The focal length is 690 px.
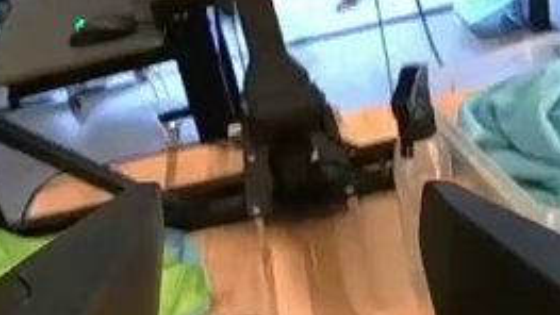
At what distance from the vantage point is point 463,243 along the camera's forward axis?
93 millimetres

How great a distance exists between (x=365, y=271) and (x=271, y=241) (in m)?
0.115

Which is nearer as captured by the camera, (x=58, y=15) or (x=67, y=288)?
(x=67, y=288)

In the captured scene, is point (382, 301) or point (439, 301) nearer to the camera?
point (439, 301)

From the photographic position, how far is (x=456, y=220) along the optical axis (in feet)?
0.310

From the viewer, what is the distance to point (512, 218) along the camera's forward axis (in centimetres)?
9.4

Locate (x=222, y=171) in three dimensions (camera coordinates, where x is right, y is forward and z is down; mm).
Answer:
(-76, 895, 16)

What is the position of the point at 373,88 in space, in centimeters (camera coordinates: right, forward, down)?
(35.9, 270.2, -27.3)

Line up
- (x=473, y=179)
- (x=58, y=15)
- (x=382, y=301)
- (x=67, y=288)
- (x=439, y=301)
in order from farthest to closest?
(x=58, y=15) > (x=382, y=301) > (x=473, y=179) > (x=439, y=301) > (x=67, y=288)

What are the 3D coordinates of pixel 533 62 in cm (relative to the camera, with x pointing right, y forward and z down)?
(24.4, 67.8, -9.3)

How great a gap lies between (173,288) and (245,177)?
0.193 m

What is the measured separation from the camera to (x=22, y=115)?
3.186 meters

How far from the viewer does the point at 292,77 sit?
0.741m

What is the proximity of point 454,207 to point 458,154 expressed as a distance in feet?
1.724

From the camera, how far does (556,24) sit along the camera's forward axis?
9.390 ft

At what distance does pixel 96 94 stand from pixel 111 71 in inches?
83.78

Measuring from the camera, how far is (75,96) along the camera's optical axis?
3.213 meters

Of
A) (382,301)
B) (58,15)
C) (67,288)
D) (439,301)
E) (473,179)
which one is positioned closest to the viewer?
(67,288)

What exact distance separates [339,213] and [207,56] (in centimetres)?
51.3

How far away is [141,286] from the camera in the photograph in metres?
0.089

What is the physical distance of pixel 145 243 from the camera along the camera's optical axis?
89 millimetres

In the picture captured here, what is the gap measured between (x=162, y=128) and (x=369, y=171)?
205.0 centimetres

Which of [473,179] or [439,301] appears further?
[473,179]
